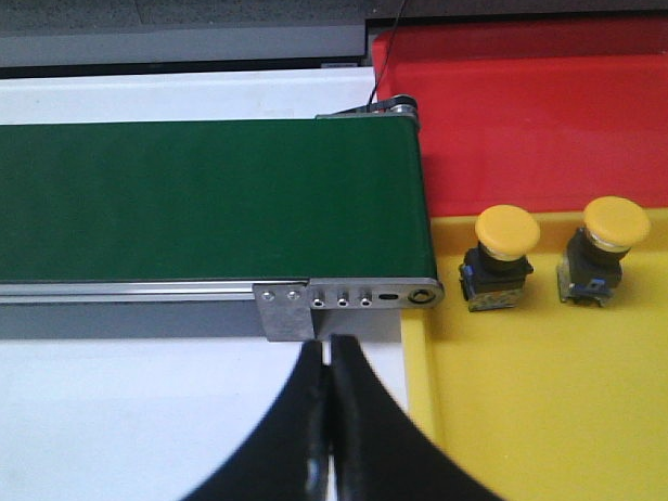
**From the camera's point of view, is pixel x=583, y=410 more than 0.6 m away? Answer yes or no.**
No.

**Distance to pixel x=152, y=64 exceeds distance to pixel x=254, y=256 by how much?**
0.240 m.

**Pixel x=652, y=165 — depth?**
0.462 m.

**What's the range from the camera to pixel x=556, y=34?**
0.535 m.

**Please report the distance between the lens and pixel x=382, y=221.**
0.341 m.

